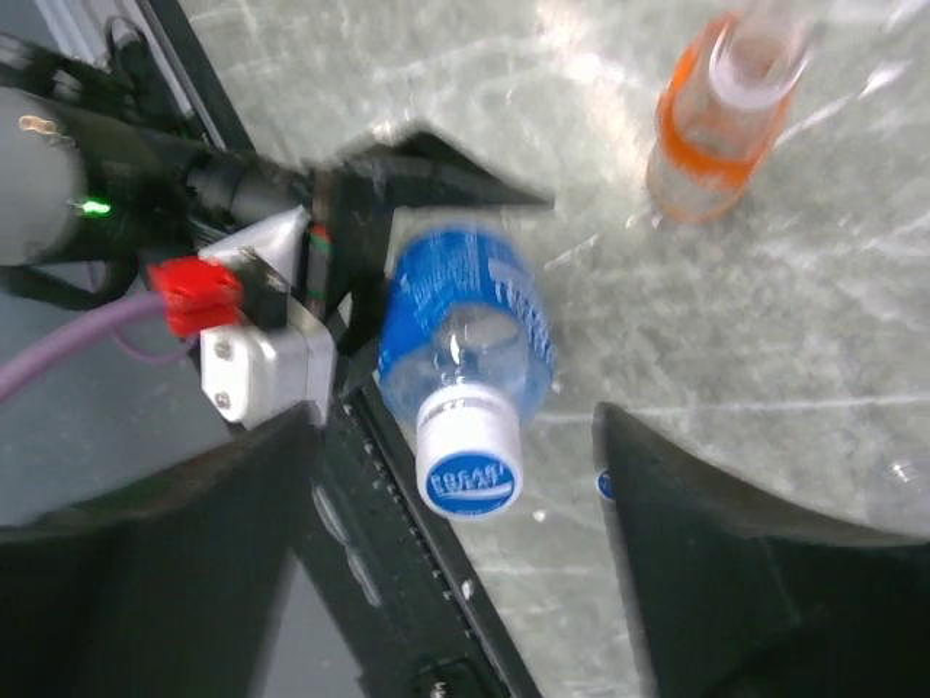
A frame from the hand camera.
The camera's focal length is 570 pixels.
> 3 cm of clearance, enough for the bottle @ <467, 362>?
no
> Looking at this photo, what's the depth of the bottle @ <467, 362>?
about 17.8 cm
